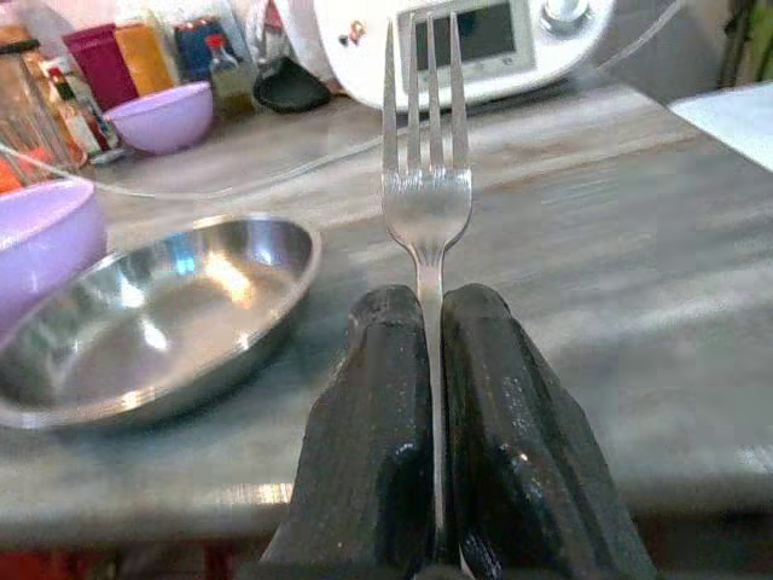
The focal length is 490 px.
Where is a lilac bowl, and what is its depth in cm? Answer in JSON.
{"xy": [164, 121], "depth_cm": 59.1}
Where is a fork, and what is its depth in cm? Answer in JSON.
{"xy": [428, 199], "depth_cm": 12.2}
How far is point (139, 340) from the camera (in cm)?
24.9
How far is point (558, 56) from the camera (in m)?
0.423
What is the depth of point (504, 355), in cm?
7.0
